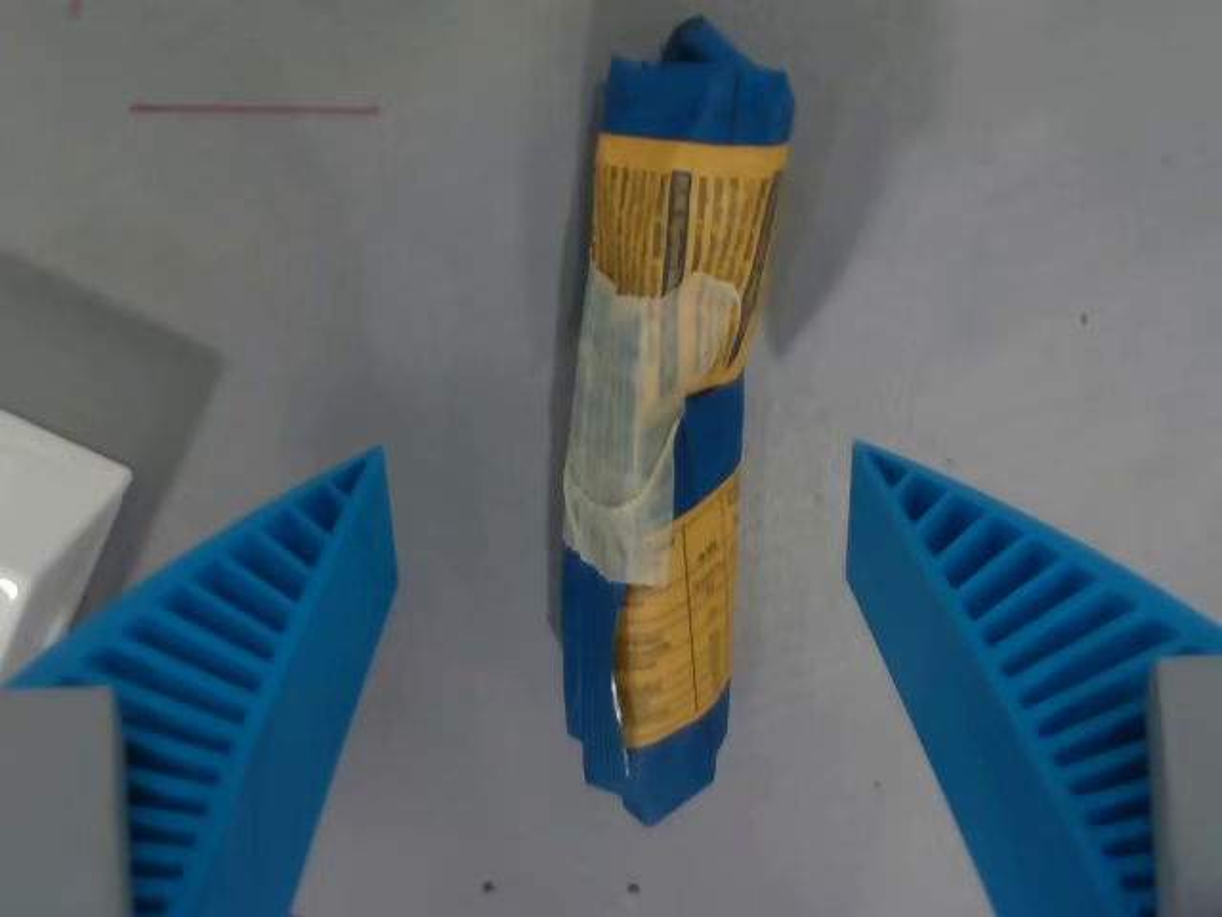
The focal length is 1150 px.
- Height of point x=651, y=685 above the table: 34 millimetres
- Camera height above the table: 222 millimetres
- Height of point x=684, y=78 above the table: 30 millimetres
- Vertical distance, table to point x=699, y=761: 26 millimetres
